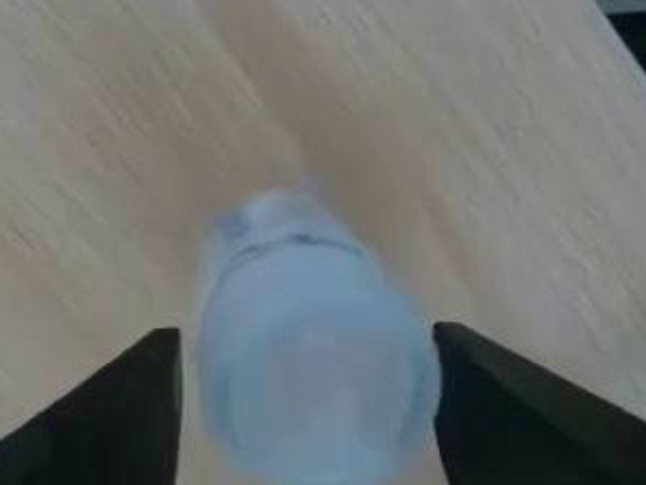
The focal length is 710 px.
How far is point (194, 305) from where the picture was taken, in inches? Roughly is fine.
Roughly 6 inches.
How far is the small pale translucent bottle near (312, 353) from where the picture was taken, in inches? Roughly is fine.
Roughly 4 inches.
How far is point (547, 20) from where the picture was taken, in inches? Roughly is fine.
Roughly 6 inches.
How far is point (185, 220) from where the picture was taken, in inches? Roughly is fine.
Roughly 6 inches.
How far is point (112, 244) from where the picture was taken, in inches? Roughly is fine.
Roughly 6 inches.
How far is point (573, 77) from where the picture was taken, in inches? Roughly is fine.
Roughly 6 inches.
